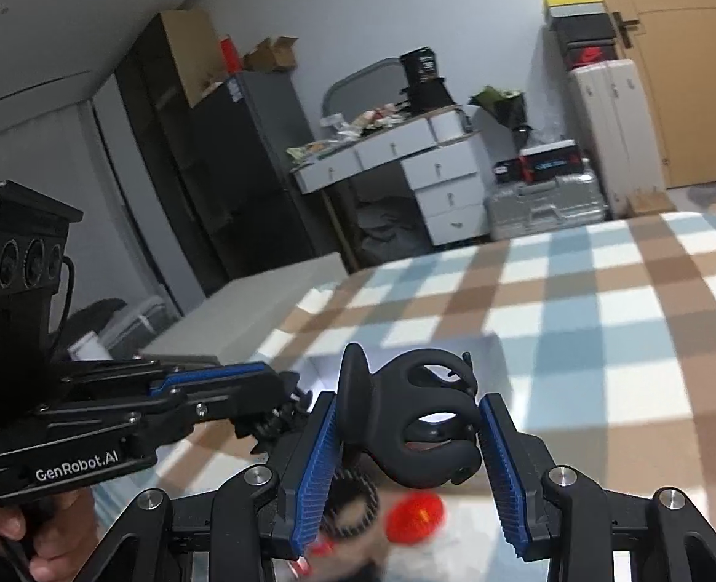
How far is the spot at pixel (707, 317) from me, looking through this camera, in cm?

approximately 23.0 cm

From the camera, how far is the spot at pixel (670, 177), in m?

approximately 1.491 m

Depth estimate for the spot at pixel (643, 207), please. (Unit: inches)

approximately 43.3 in

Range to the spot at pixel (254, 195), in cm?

approximately 220.1 cm

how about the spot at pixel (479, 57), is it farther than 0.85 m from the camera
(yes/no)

yes

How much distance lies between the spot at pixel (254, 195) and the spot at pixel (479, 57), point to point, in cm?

approximately 151.8 cm

